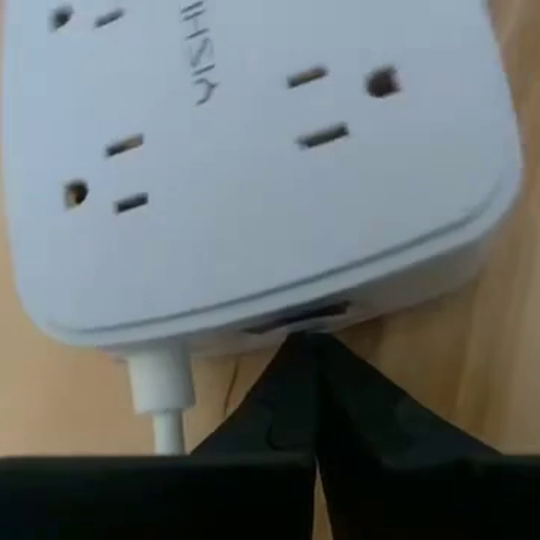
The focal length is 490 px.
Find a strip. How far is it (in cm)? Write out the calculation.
Position in the image: (248, 165)
Endpoints: (8, 227), (495, 227)
Span in pixels = 495 - 8 = 487 px
True span ≈ 9.1 cm
Distance = focal length × true span / span in pixels = 490 × 9.1 / 487 = 9.2 cm
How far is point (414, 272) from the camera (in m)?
0.08
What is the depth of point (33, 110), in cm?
10.2
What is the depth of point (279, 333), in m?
0.10
